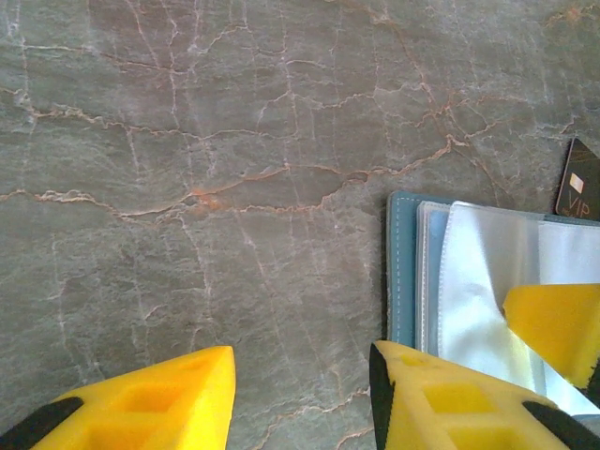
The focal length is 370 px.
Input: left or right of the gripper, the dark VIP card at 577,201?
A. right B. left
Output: A. right
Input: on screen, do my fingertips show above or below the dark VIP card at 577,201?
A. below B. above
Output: A. below
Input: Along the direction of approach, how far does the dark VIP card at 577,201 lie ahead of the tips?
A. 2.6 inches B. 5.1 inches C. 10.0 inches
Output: B. 5.1 inches
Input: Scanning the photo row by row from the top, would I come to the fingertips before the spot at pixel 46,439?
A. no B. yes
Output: B. yes
